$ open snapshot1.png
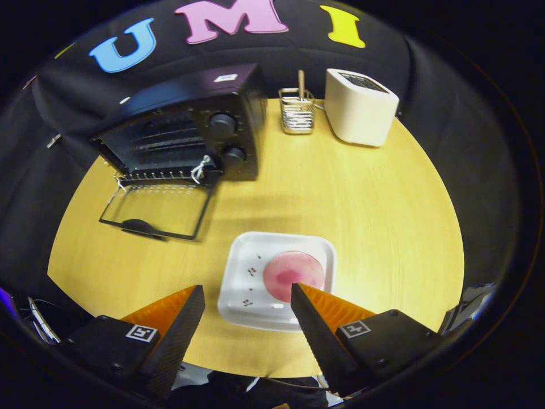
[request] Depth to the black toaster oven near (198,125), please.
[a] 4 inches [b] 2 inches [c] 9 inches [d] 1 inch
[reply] c
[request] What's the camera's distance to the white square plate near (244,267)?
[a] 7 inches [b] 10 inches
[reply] b
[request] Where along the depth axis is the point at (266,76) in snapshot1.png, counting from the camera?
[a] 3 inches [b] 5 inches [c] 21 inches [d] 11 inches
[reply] c
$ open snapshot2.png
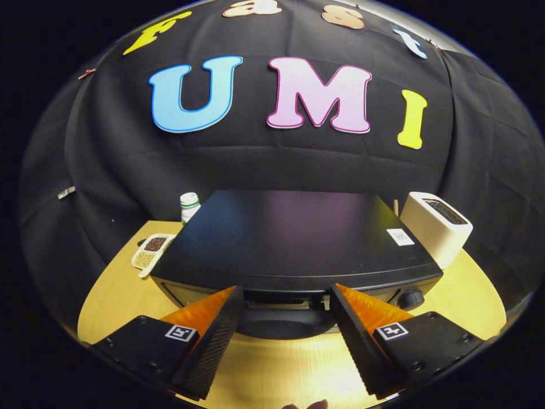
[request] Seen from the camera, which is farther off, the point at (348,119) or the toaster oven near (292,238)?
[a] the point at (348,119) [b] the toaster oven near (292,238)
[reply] a
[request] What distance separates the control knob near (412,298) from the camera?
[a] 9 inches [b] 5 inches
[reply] b
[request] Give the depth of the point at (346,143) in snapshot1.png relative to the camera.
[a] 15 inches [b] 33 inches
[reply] a
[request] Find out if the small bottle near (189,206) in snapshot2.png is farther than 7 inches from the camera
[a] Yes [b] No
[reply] a
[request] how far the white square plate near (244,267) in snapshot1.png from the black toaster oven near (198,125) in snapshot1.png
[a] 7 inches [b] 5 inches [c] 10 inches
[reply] c
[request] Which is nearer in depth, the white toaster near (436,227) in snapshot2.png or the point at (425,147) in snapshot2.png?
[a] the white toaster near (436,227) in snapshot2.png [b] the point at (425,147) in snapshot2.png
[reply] a
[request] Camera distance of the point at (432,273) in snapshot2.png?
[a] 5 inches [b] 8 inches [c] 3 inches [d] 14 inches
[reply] a
